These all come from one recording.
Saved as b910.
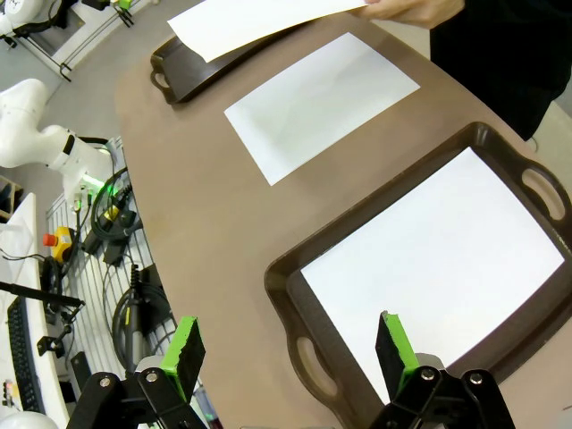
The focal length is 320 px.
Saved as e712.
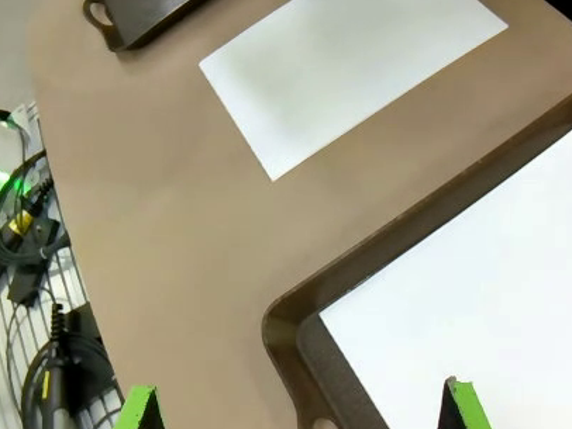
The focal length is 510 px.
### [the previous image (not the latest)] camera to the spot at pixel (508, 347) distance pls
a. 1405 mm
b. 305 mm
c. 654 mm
b

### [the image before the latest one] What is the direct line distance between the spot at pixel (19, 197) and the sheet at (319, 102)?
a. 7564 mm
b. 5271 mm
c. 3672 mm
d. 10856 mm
c

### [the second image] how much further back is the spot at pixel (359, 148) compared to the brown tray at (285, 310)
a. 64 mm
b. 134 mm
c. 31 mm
a

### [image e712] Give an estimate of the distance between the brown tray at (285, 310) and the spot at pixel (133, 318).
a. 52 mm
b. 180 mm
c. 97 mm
b

